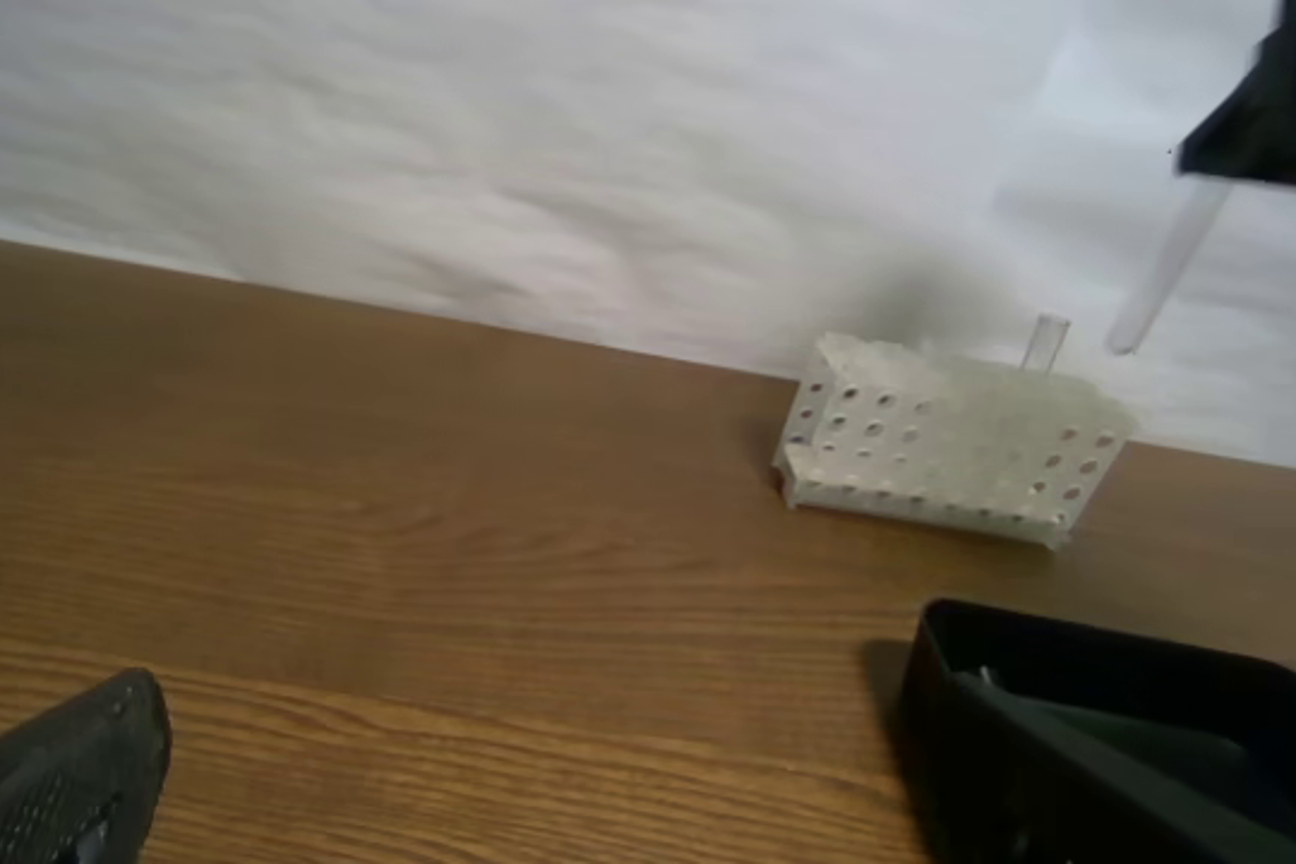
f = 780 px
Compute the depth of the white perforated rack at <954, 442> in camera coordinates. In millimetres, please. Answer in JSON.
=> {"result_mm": 460}
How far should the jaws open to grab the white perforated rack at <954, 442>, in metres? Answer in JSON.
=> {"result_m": 0.102}
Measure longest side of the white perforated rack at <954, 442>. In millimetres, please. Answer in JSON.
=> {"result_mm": 186}
